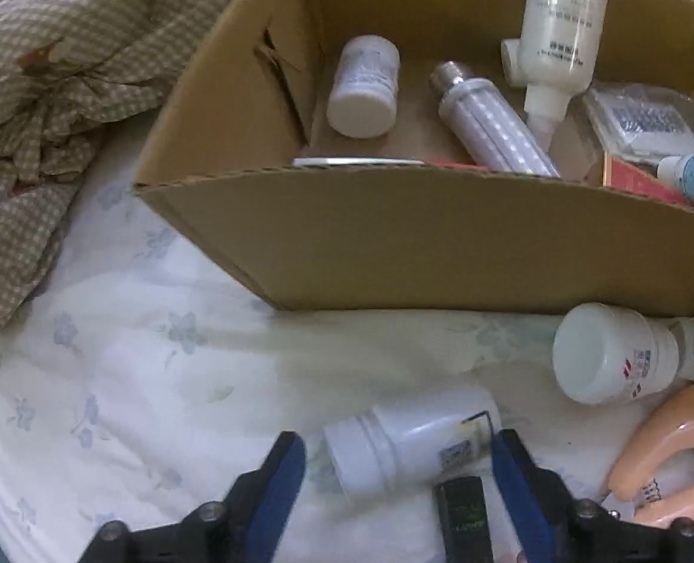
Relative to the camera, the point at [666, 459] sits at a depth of 10 centimetres.
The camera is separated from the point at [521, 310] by 14 centimetres.
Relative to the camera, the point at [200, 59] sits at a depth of 9 centimetres.
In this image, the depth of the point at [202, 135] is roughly 9 centimetres.
